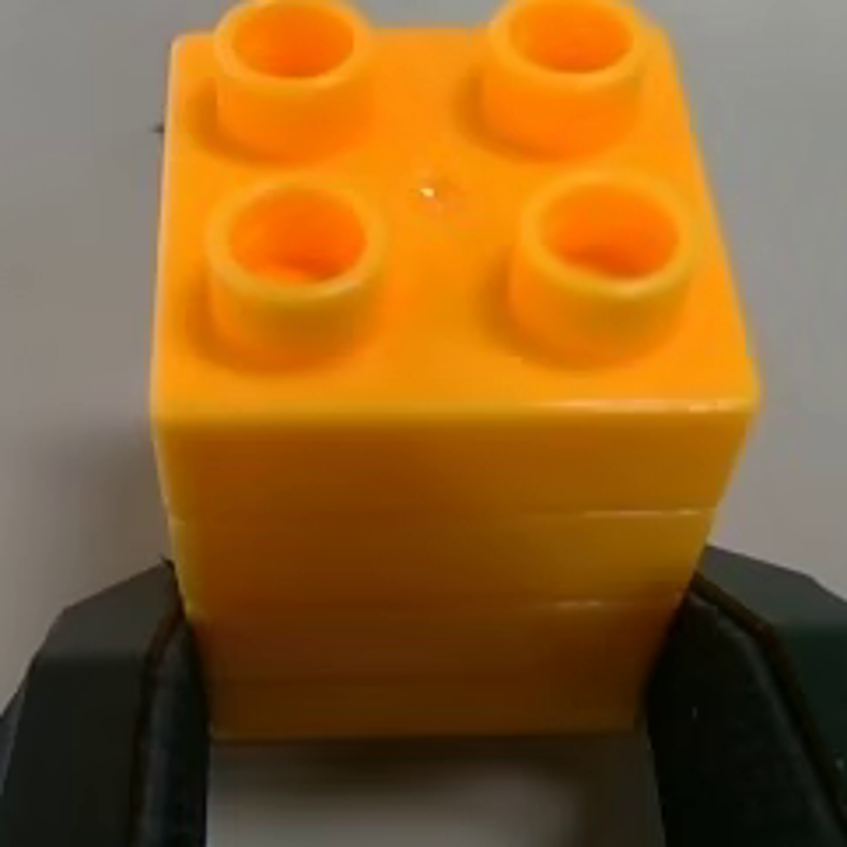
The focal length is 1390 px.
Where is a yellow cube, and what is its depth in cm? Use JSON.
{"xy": [446, 355], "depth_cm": 7.6}
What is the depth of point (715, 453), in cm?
7.6
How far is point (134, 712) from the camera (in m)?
0.079
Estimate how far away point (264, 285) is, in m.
0.074
